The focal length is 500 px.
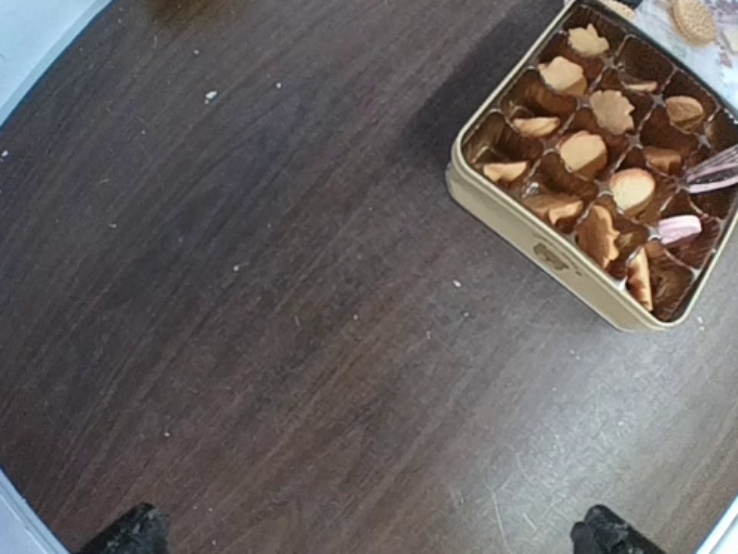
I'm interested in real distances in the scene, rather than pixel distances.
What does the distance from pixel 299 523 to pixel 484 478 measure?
13.1 centimetres

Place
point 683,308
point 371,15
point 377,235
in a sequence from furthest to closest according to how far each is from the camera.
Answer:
point 371,15
point 377,235
point 683,308

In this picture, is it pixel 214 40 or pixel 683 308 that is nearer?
pixel 683 308

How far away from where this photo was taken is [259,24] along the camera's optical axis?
0.372 m

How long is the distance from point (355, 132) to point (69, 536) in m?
0.394

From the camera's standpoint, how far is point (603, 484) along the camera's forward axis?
30.7 cm

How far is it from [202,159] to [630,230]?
306 millimetres

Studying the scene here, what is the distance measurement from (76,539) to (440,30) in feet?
1.653

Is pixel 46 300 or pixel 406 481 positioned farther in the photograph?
pixel 46 300

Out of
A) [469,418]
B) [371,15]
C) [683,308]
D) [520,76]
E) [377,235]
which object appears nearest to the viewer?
[683,308]

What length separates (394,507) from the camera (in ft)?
1.026

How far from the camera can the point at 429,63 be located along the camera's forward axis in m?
0.359

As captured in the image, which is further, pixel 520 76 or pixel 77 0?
pixel 77 0

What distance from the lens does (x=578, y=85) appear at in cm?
31.0

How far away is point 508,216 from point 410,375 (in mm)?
121

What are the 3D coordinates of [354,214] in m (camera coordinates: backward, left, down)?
(-0.344, 0.010, -0.043)

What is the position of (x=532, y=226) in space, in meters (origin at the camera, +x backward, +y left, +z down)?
(-0.285, -0.097, -0.030)

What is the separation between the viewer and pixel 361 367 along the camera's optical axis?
12.91 inches

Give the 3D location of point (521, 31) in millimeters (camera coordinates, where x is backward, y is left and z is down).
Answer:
(-360, -124, -199)

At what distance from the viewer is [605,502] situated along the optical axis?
11.99 inches

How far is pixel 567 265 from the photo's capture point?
0.294 meters

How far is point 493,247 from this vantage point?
336mm

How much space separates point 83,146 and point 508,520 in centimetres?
44.0
